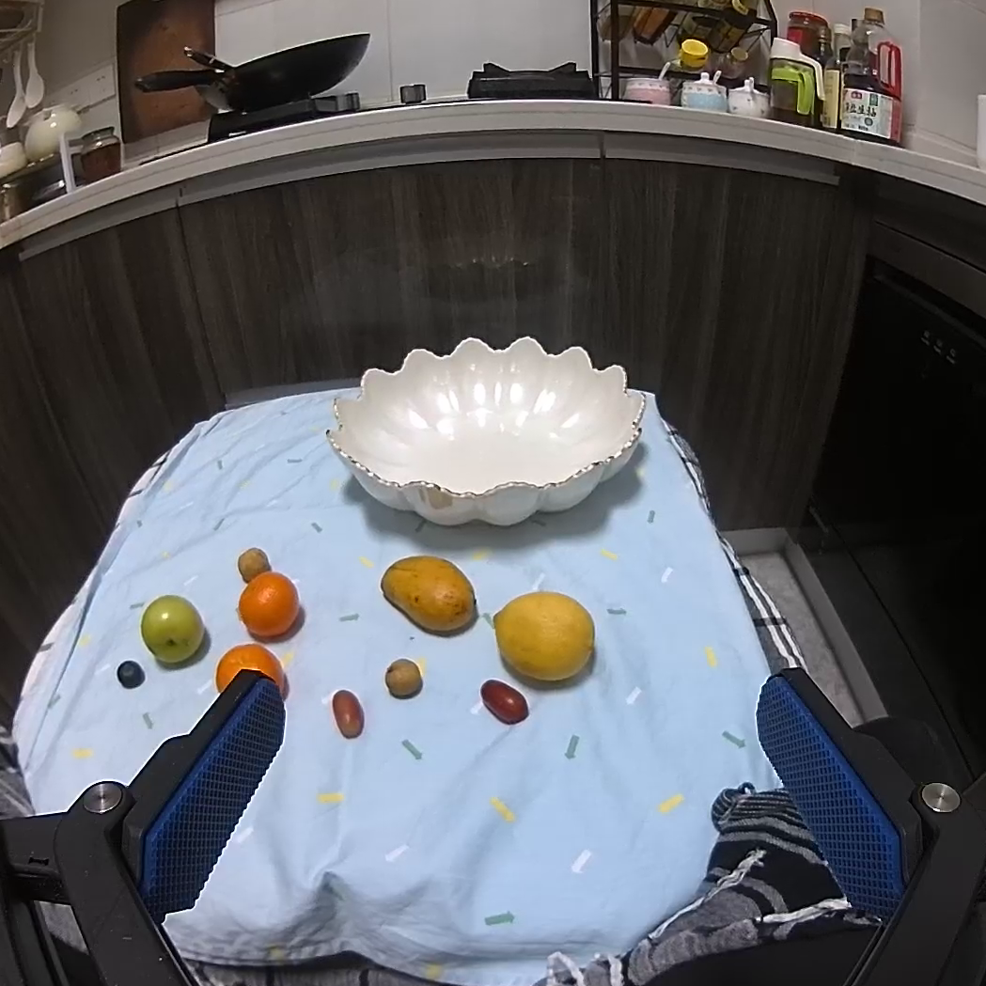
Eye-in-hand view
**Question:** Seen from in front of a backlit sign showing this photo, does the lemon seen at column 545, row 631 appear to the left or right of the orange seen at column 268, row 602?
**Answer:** right

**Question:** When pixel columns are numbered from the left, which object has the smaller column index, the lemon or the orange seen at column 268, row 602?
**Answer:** the orange

